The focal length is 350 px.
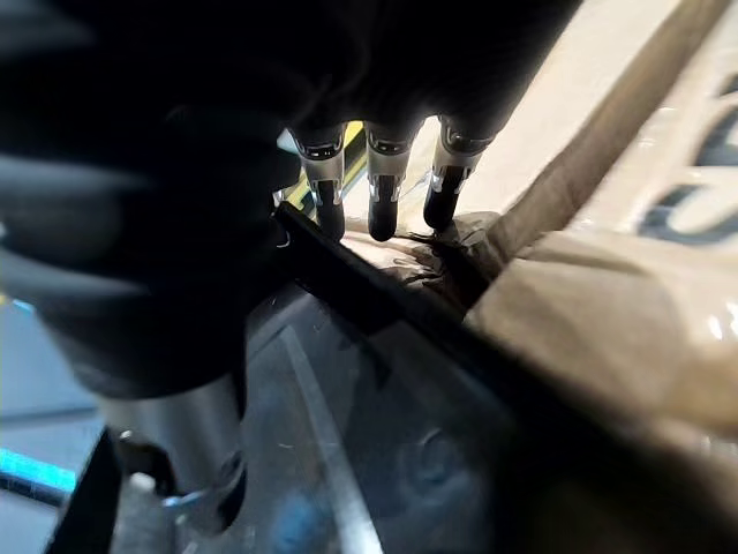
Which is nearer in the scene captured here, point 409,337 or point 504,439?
point 504,439

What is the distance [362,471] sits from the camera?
3.13 inches

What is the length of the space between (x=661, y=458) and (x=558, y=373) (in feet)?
0.061

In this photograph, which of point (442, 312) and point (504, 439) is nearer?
point (504, 439)

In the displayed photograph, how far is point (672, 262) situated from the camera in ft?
0.195

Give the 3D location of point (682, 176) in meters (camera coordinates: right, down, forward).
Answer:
(0.079, -0.028, 0.084)

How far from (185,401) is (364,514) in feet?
0.152

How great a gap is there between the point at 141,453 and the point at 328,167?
0.085 m

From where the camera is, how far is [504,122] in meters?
0.068

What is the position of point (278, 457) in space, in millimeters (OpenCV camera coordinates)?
(-24, 50, 102)

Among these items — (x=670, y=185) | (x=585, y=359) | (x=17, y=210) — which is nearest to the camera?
(x=17, y=210)

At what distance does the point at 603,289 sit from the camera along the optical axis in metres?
0.064

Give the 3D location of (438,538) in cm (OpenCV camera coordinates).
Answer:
(1.6, 5.0, 6.9)

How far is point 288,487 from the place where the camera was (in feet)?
0.303

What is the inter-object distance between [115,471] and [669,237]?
14.6 centimetres

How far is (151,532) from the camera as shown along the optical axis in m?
0.081

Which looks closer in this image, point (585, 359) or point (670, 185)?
point (585, 359)

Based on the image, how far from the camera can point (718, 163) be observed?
79 millimetres

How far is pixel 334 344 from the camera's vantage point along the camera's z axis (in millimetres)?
111

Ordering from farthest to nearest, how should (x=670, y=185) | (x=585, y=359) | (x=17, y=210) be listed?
(x=670, y=185) > (x=585, y=359) > (x=17, y=210)

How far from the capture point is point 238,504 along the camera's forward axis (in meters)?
0.077
